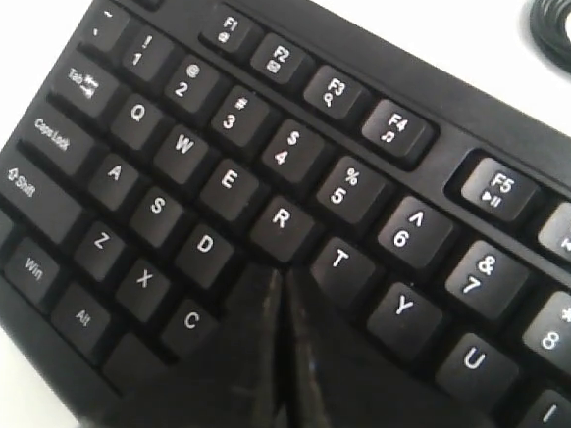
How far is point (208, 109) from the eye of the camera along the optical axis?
14.0 centimetres

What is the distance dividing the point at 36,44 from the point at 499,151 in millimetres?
171

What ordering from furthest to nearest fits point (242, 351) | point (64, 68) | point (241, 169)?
point (64, 68) > point (241, 169) > point (242, 351)

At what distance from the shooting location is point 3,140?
7.22 inches

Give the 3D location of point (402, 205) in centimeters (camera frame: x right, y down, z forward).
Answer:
(2.9, -0.2, 12.1)

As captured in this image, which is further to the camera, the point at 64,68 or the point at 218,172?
the point at 64,68

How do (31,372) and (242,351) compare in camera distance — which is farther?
(31,372)

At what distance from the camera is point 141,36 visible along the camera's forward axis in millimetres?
149

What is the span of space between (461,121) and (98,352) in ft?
0.395

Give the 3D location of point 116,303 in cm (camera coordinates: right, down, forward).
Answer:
(-5.0, 2.6, 14.5)

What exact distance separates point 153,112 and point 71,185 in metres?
0.037

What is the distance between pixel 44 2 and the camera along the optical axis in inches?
7.35

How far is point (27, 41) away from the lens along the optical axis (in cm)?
18.7

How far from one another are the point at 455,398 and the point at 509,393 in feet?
0.038

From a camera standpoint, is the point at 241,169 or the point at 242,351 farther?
the point at 241,169

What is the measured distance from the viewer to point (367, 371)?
0.072m

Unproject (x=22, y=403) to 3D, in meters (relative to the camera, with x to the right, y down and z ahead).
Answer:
(-0.090, 0.065, 0.168)

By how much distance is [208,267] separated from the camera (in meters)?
0.135

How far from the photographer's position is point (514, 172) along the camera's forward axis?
0.114 m

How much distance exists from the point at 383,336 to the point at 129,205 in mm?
82

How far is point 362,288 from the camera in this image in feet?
0.401

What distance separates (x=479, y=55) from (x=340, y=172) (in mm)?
58

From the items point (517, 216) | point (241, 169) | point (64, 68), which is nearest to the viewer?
point (517, 216)
